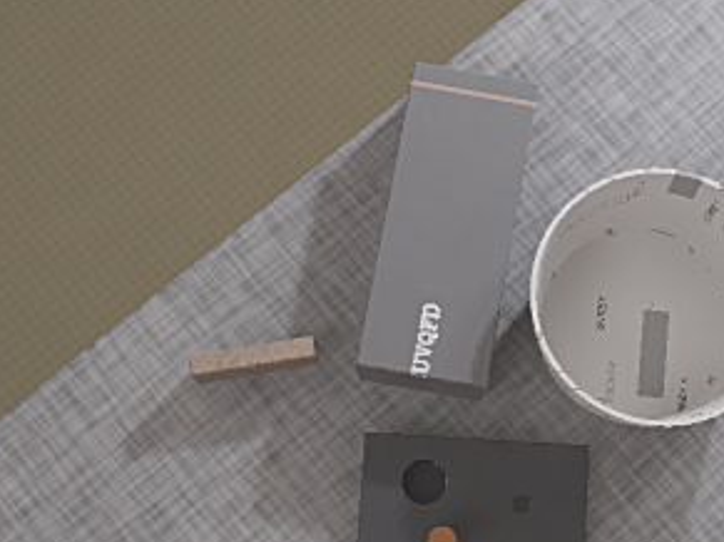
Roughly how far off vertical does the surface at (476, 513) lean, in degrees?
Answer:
90°
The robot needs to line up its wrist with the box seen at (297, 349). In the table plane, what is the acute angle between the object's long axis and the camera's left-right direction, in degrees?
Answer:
9°
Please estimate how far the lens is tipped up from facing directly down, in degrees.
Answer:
12°
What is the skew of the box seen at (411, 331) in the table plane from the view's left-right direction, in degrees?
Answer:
79°
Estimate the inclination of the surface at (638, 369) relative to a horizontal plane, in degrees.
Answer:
0°
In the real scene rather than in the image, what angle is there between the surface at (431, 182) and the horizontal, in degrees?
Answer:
0°
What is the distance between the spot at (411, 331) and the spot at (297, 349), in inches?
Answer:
2 inches
